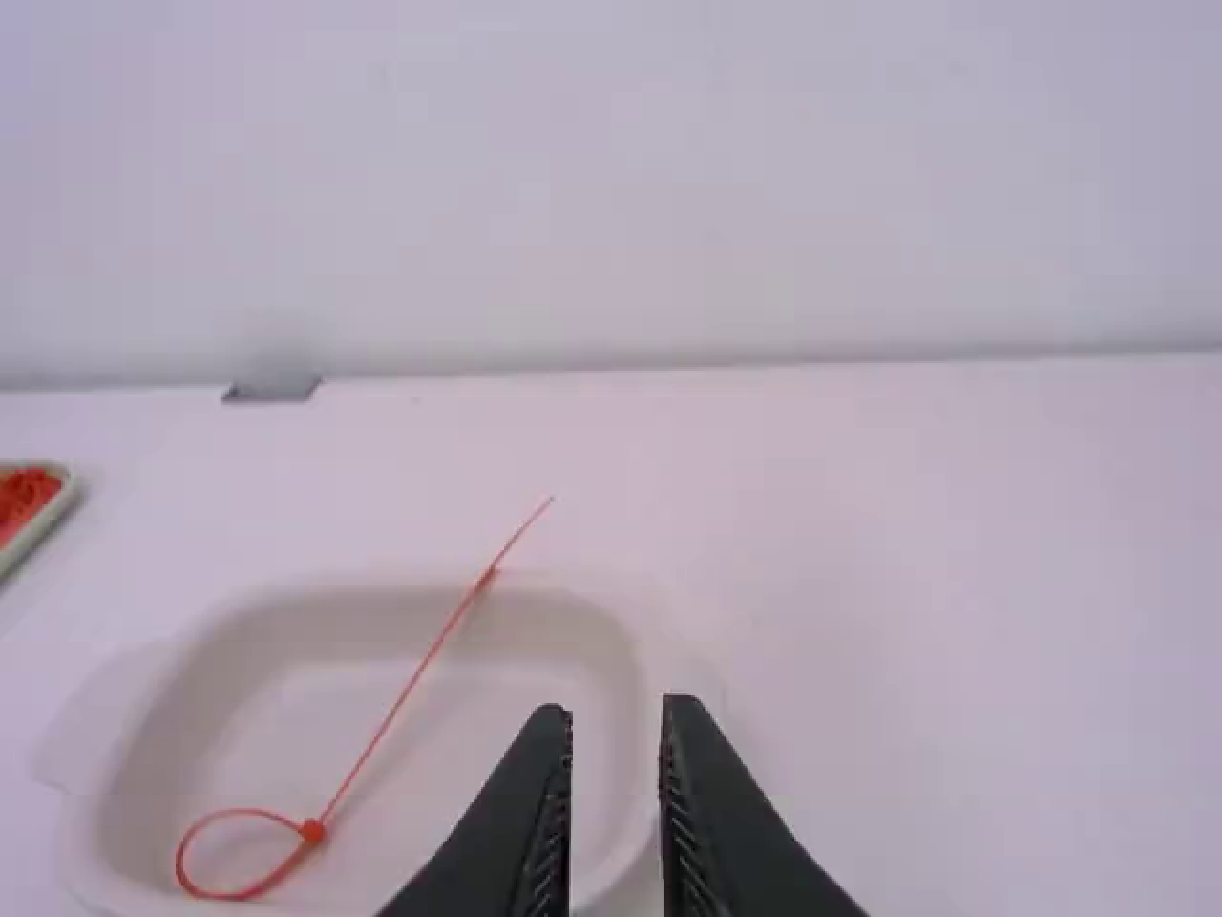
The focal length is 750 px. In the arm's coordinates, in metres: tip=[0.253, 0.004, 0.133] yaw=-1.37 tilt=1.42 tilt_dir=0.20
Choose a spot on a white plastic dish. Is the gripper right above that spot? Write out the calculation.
White plastic dish: at (252, 711)
Spot straight below the gripper: below the image
Offset right in the image ≈ -0.154 m
Offset up in the image ≈ 0.139 m
Image right, in the arm's axes = (cos(yaw), sin(yaw)) = (cos(-1.37), sin(-1.37)) = (0.199, -0.980)
Image up, in the arm's axes = (-sin(yaw), cos(yaw)) = (0.980, 0.199)
Move = offset right · image right + offset up · image up = -0.154 · (0.199, -0.980) + 0.139 · (0.980, 0.199) = (0.106, 0.179) m
Target = tip + move = (0.253, 0.004) + (0.106, 0.179) = (0.359, 0.183) m
Distance to move = √(0.106² + 0.179²) = 0.208 m
Lined up (within 0.02 m)? 0.208 ≥ 0.02, so no
